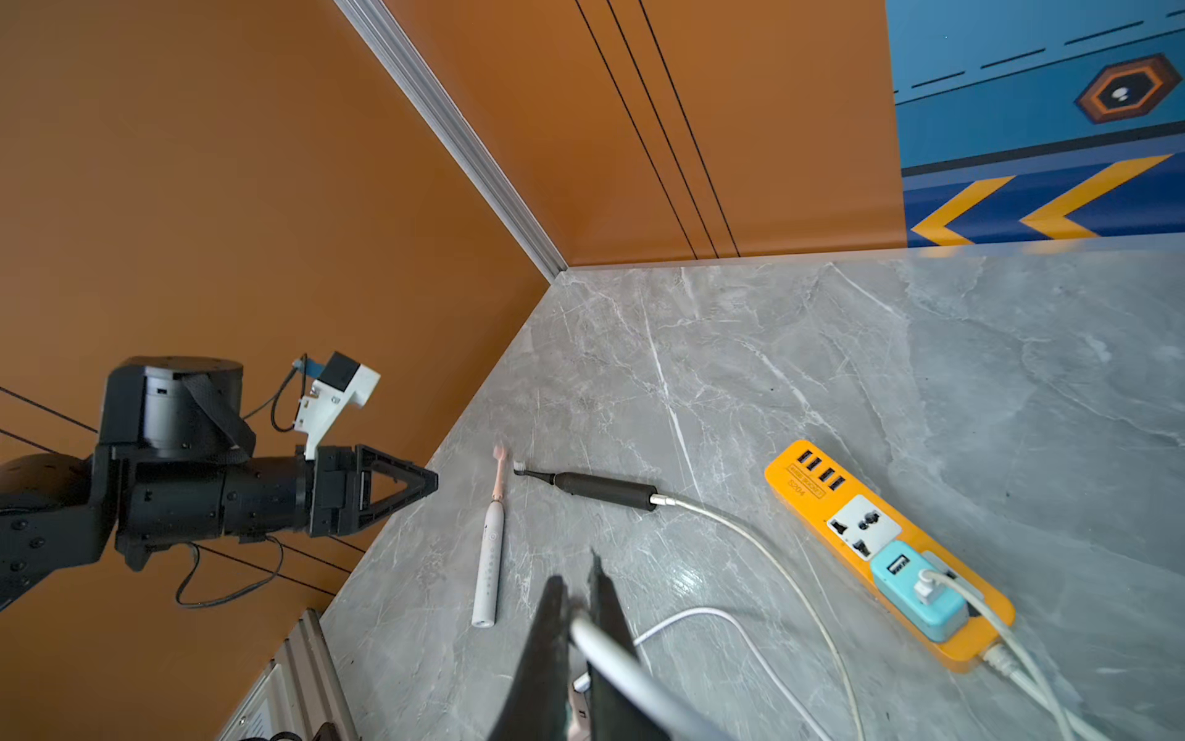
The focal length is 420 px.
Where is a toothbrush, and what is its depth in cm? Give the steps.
Pixel: (491, 531)
Edges: (482, 627), (502, 446)
Size in the image = √((502 - 482)² + (627 - 446)²) = 182 px
True size ≈ 22.8 cm
Depth = focal length · true size / size in the image = 420 · 22.8 / 182 = 52.6 cm
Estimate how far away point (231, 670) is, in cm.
61.7
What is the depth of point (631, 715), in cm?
5.9
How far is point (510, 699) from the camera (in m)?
0.063
